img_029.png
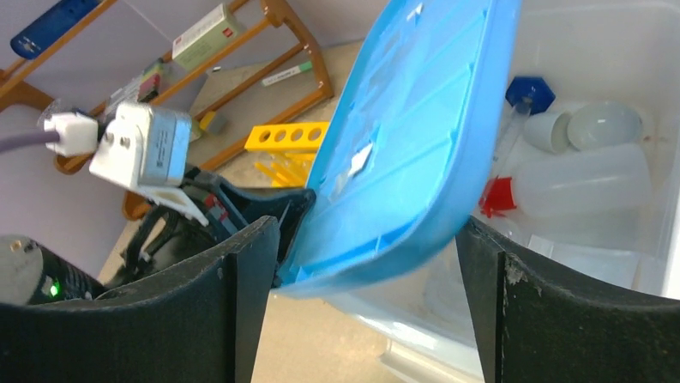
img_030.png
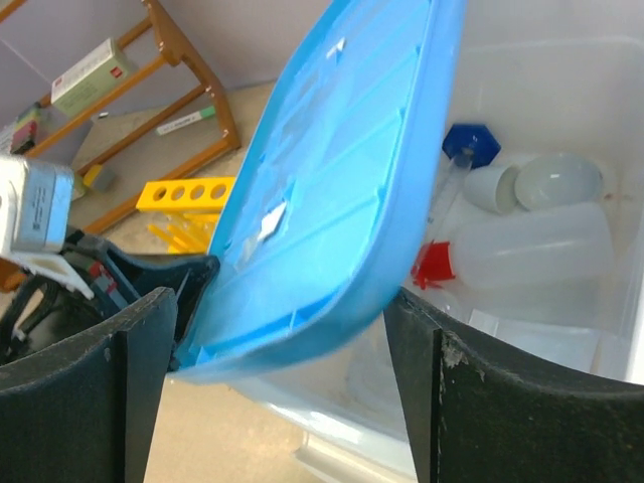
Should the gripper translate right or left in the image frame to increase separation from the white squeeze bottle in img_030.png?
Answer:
Left.
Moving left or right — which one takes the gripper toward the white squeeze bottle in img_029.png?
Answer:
Right.
